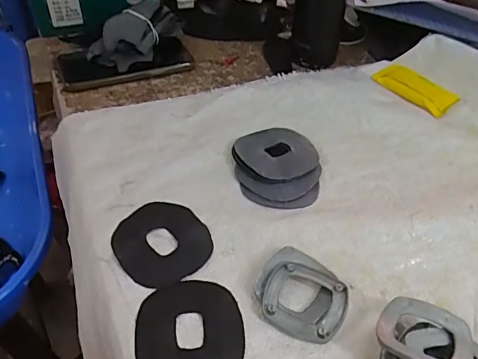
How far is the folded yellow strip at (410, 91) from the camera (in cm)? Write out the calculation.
Opposite edges: (382, 68), (449, 107)
True span ≈ 9.5 cm
Span in pixels = sqrt((449 - 382)^2 + (107 - 68)^2) = 78 px
Focal length ≈ 450 px
Distance from the camera = focal length * true span / span in pixels = 450 * 9.5 / 78 = 54.8 cm
